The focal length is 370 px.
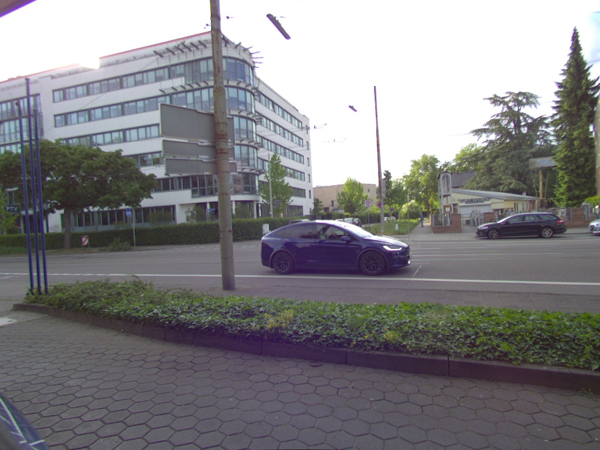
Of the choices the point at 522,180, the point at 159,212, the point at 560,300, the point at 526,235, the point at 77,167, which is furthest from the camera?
the point at 522,180

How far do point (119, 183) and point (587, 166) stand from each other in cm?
4594

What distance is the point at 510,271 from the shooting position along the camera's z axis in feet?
34.3

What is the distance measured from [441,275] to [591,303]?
445cm

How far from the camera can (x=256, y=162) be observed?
44361mm

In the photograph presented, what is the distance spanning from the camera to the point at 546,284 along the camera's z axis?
8.59 metres

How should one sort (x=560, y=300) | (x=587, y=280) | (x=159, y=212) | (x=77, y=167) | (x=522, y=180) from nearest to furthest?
1. (x=560, y=300)
2. (x=587, y=280)
3. (x=77, y=167)
4. (x=159, y=212)
5. (x=522, y=180)

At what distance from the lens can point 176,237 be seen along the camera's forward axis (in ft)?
109

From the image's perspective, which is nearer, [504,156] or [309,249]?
[309,249]

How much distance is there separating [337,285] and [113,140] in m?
44.0

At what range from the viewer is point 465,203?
140ft

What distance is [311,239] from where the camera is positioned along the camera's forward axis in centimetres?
1271

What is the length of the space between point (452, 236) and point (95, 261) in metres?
23.5

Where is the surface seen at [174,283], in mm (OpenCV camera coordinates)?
(-4000, 1821, 12012)

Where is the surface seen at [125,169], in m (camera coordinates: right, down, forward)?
(-15.16, -4.68, 32.55)

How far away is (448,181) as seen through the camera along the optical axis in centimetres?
3038

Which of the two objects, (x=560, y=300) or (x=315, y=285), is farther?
(x=315, y=285)

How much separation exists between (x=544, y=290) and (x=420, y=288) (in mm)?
2599

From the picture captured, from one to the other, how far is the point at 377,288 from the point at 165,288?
593 cm

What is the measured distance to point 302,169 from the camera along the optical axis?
69298 millimetres

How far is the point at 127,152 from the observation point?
147 ft

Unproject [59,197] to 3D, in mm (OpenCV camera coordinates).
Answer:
(-19575, -2196, 30614)
